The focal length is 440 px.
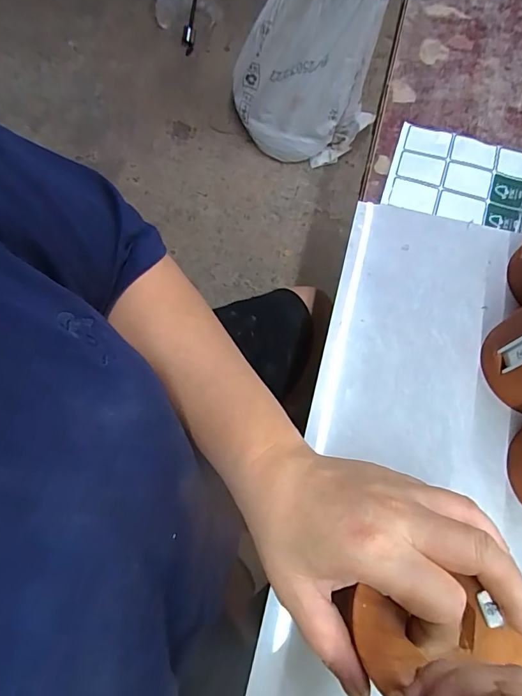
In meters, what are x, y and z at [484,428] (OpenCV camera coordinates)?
(0.168, 0.061, 0.326)

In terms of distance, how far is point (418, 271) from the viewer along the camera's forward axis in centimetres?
36.5

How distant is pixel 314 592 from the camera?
7.75 inches

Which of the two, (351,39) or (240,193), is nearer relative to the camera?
(351,39)

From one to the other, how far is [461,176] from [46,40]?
167.4 cm

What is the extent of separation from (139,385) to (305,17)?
113.9 cm

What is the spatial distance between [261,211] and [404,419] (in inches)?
39.73

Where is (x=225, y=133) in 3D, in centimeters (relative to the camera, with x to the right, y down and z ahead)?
(-10.4, -63.6, 131.8)

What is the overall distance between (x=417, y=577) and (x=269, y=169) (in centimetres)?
126.2

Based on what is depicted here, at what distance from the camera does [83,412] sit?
0.180 metres

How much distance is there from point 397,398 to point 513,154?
11.09 inches

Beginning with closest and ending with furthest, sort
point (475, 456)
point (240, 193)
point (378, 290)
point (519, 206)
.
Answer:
point (475, 456)
point (378, 290)
point (519, 206)
point (240, 193)

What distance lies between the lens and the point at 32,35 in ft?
4.973

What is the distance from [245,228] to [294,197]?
175 mm

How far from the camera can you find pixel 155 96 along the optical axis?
1493 mm

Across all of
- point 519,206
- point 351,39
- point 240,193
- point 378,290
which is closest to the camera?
point 378,290

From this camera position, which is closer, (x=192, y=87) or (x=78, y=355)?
(x=78, y=355)

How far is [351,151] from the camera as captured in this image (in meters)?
1.273

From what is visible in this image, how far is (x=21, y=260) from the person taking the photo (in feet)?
0.620

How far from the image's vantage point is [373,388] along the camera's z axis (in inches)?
13.12

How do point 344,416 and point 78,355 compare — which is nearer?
point 78,355

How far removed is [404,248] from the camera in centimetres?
37.0

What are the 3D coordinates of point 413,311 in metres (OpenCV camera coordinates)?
(0.124, -0.028, 0.354)
